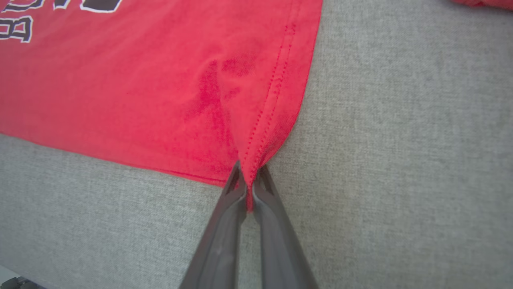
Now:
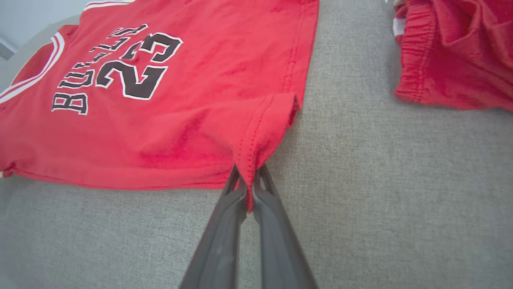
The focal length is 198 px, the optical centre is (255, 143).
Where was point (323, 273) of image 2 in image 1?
[349, 220]
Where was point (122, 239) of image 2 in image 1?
[83, 190]
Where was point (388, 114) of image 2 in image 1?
[434, 19]
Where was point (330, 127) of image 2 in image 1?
[359, 34]
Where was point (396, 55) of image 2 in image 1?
out of view
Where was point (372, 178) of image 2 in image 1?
[416, 98]
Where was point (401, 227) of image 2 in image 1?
[453, 159]
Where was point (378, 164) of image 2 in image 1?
[423, 81]
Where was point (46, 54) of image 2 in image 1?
out of view
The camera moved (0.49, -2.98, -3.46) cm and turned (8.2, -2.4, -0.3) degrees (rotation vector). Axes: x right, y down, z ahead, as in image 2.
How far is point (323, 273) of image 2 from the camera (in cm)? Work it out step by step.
Match in image 1: (349, 220)
Lens distortion: small
Corrected for the turn = (349, 220) rotated by (-8.2, 2.4, 0.3) degrees = (366, 258)
Parallax in x = 366 - 323 = 43 px
Pixels from centre = 366 - 255 = 111 px
Depth = (focal length · move right - pixels from centre · move ahead) / parallax = (198 · 0.49 - 111 · (-3.46)) / 43 = (97.02 - (-384.06)) / 43 = 481.08 / 43 = 11.2 cm
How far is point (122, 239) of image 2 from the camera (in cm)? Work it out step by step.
Match in image 1: (83, 190)
Lens distortion: too large to triangulate
Estimated depth ≈ 14.7 cm
